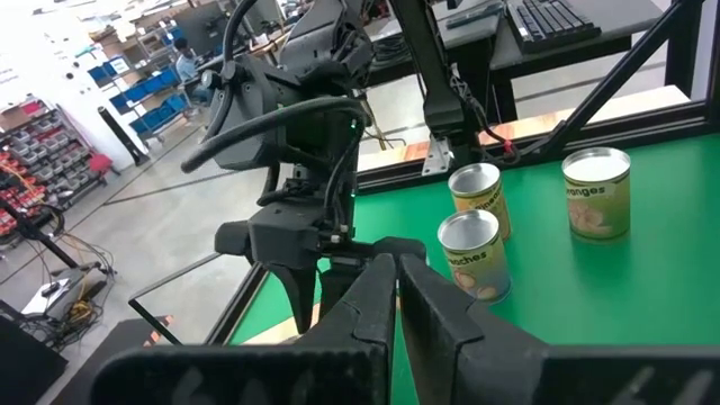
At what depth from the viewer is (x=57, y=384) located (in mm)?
2065

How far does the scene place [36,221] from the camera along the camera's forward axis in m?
2.920

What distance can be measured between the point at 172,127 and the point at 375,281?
602.9cm

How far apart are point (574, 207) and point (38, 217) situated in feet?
12.533

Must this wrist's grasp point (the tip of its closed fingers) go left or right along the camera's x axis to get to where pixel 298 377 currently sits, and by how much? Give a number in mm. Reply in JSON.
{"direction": "left", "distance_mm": 16}

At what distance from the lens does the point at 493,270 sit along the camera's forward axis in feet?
1.361

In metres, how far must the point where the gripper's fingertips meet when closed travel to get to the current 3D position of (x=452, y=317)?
0.043

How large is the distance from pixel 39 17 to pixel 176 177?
2.497 m

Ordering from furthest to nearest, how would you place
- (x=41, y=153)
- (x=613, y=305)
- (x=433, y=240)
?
1. (x=41, y=153)
2. (x=433, y=240)
3. (x=613, y=305)

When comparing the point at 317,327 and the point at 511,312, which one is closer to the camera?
the point at 317,327

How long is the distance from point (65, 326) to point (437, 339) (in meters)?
3.268

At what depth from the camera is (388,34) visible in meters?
1.033

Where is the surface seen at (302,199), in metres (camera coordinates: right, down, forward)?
(-0.050, -0.005, 0.298)

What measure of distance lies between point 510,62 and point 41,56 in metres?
5.646

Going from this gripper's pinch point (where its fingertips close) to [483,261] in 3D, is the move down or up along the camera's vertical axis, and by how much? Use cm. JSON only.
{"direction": "down", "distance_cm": 4.3}

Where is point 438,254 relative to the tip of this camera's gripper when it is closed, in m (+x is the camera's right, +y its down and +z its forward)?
(0.100, 0.053, 0.427)

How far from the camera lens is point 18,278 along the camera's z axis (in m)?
3.276

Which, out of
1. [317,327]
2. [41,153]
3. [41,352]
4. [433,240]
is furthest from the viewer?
[41,153]

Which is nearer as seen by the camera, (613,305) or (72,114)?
(613,305)

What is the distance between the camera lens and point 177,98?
5239 mm

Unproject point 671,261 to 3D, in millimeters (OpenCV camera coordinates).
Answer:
(334, 61, 391)

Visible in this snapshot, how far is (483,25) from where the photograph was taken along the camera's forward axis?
0.914 m

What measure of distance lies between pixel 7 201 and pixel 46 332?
39.49 inches

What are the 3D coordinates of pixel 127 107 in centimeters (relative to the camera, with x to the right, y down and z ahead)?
(-321.7, -134.1, 493.5)

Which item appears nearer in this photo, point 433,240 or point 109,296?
point 433,240

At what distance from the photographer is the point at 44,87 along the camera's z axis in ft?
14.485

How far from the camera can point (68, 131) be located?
465.3 cm
